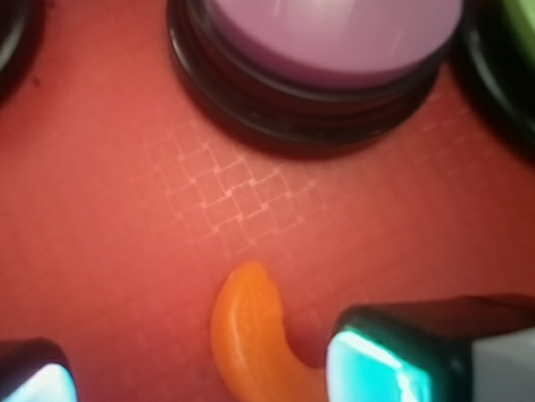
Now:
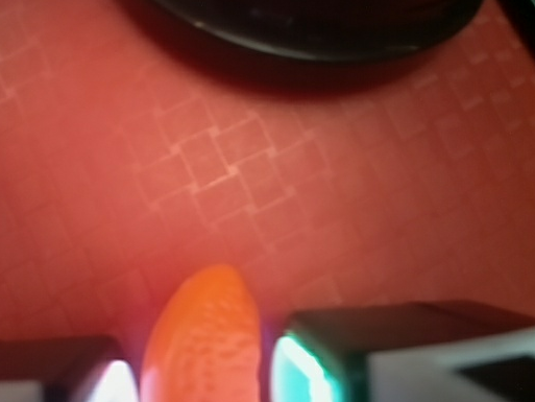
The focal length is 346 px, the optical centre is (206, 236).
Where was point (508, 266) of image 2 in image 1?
[446, 267]
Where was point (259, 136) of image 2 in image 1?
[280, 184]
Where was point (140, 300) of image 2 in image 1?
[207, 287]
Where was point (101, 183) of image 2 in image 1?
[182, 214]
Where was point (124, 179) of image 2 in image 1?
[196, 211]
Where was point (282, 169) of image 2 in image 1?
[295, 205]
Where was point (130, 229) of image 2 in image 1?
[200, 243]
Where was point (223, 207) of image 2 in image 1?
[258, 229]
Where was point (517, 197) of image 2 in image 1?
[453, 221]
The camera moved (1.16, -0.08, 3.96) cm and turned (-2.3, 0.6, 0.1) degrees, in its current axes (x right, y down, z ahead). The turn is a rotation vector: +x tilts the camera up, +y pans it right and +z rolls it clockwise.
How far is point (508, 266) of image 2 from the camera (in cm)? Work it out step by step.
Same point in image 1: (446, 267)
Lens distortion: too large to triangulate
Estimated depth ≈ 6.9 cm
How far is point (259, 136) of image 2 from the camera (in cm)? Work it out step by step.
Same point in image 1: (280, 184)
Lens distortion: small
With the camera's turn undone = (280, 184) rotated by (2.3, -0.6, -0.1) degrees = (277, 170)
Disparity in y = 170 - 136 = 34 px
Pixels from centre = 170 - 236 = -66 px
Depth = (focal length × move down - pixels from centre × move ahead) / disparity = (346 × (-0.08) - (-66) × 3.96) / 34 = (-27.68 - (-261.36)) / 34 = 233.68 / 34 = 6.9 cm
